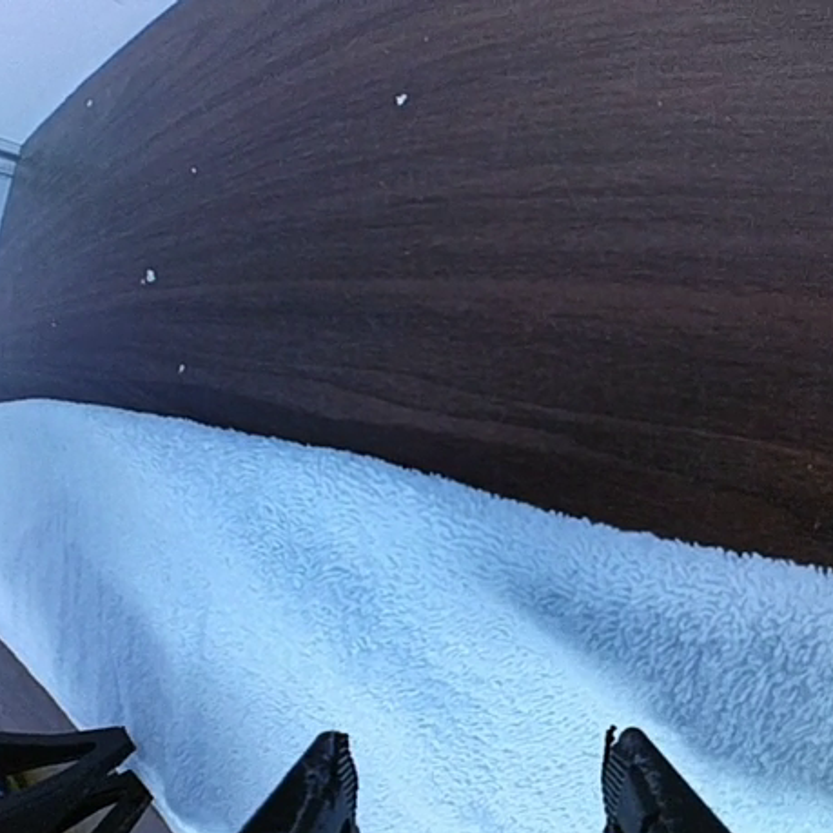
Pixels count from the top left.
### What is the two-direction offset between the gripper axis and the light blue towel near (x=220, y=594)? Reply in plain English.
Shift 76 mm left and 25 mm down.

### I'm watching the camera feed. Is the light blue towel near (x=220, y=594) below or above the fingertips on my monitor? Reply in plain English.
In the image, the light blue towel near (x=220, y=594) is above the fingertips.

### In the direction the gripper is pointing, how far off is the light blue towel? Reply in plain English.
73 mm from the fingertips.

